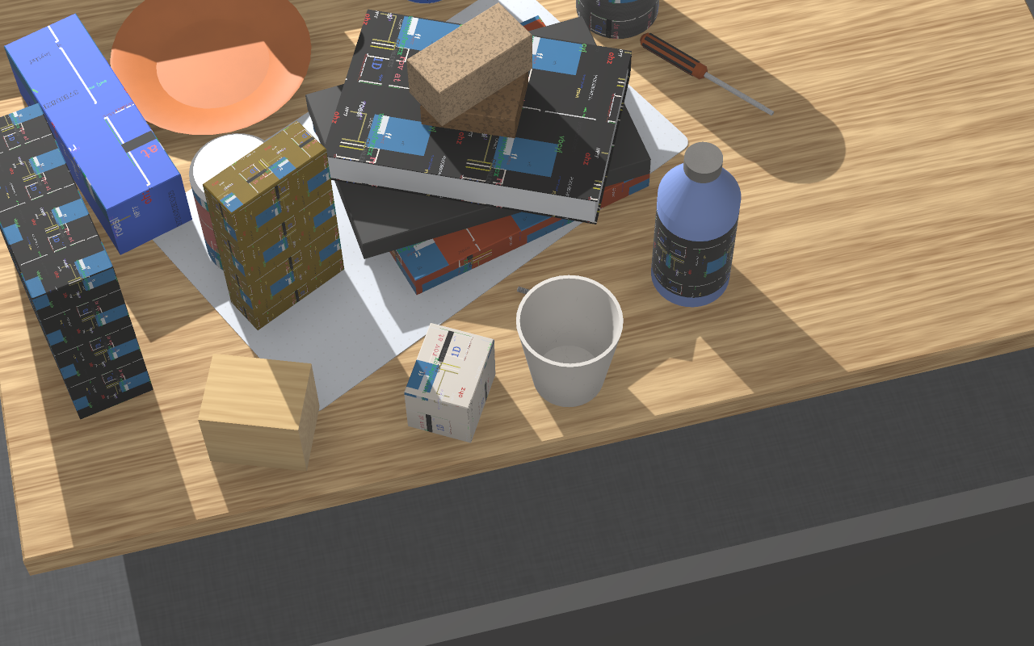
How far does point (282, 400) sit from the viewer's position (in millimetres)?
1609

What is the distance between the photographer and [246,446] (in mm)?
1630

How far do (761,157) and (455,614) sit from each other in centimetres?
54.5

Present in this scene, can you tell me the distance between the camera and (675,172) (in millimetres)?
1636

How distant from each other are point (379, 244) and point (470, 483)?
74.9cm

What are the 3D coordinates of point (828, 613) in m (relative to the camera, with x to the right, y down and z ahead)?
(0.241, 0.225, 1.611)

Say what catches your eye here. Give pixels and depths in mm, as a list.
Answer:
- box (65,268): 1535 mm
- cup (569,336): 1699 mm

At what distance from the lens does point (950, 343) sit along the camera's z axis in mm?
1711

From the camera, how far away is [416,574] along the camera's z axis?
2.36 m

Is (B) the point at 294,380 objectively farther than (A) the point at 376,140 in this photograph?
No

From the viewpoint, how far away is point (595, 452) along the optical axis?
2.44 metres

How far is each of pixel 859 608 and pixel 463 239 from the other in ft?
1.45

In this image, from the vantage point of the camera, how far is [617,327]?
64.10 inches

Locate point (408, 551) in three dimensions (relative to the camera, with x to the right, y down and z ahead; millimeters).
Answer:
(-124, 261, 2376)

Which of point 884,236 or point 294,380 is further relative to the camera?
point 884,236

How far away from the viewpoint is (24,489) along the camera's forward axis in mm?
1650

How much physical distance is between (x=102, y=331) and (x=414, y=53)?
1.219 ft
